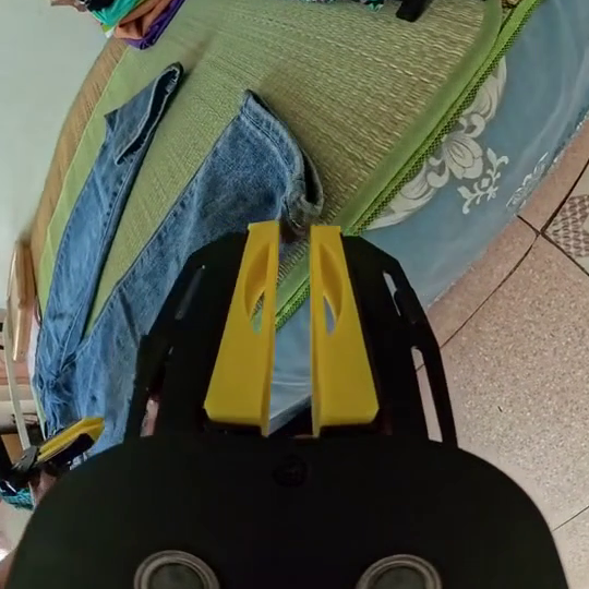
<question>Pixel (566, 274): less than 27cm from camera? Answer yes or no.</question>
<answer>no</answer>
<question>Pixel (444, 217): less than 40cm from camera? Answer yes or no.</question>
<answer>yes</answer>
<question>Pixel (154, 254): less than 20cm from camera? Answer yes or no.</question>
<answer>no</answer>
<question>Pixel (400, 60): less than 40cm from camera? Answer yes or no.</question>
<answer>yes</answer>
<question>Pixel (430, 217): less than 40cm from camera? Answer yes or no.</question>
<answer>yes</answer>
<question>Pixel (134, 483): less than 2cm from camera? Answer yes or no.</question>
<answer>no</answer>
